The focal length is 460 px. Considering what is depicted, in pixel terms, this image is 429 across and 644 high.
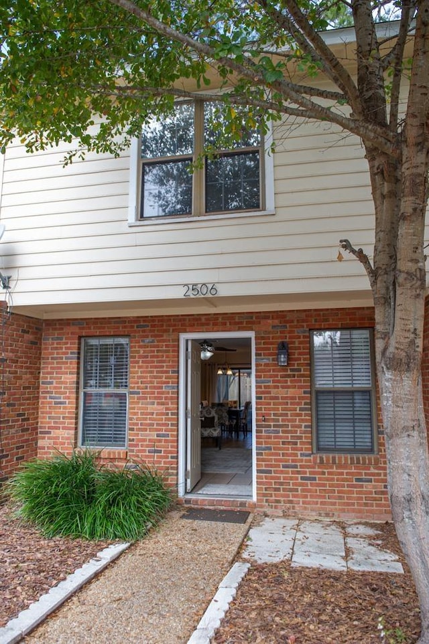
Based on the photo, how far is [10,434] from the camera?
6.01 metres

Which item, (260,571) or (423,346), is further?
(423,346)

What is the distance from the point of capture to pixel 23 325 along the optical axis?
248 inches

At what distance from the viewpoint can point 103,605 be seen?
350cm

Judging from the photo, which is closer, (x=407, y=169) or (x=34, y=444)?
(x=407, y=169)

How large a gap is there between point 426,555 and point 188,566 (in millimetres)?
2295

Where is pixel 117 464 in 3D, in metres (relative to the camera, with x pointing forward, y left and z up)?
(6.20, 1.30, -1.92)

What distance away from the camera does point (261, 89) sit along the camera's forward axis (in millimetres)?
3852

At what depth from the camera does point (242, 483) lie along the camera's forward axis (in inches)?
271

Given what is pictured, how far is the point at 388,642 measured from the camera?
2.72 metres

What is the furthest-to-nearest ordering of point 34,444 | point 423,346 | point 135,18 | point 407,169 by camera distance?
point 34,444 > point 423,346 > point 135,18 > point 407,169

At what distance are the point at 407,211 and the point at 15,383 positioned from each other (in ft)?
17.3

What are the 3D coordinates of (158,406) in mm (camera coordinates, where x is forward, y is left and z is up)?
(6180, 748, -1124)

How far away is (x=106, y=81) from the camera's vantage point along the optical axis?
14.2ft

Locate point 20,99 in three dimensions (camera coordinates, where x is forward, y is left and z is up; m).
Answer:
(3.95, 1.66, 1.90)

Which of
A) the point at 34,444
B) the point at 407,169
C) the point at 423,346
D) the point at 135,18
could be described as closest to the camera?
the point at 407,169

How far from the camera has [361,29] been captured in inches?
133

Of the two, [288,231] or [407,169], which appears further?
[288,231]

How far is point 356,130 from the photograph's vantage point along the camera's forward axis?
9.91ft

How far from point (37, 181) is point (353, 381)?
15.6 feet

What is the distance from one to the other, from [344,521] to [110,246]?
14.1 feet

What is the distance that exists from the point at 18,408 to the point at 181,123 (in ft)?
14.0

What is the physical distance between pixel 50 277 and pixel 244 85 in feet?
10.7
